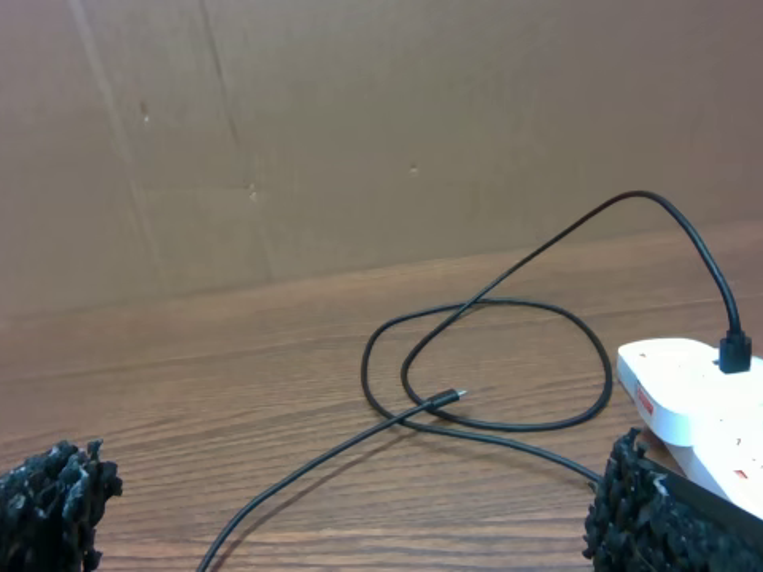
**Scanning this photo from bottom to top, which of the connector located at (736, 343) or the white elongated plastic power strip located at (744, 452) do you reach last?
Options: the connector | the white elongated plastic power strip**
the connector

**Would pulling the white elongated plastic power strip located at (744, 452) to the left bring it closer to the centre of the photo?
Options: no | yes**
yes

